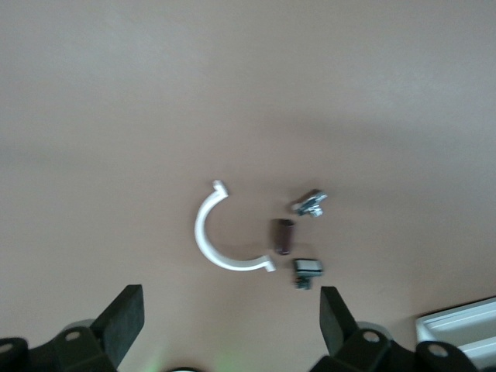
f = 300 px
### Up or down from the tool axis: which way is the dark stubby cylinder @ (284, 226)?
down

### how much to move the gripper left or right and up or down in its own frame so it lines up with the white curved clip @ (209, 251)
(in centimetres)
left: 6.5 / down: 8.5

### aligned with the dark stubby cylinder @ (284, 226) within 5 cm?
no

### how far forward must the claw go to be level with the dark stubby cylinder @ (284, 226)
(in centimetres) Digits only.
36.7

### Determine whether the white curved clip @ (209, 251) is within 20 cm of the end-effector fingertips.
no

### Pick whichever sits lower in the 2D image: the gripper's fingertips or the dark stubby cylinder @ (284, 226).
the gripper's fingertips

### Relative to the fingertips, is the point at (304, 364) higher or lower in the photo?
lower

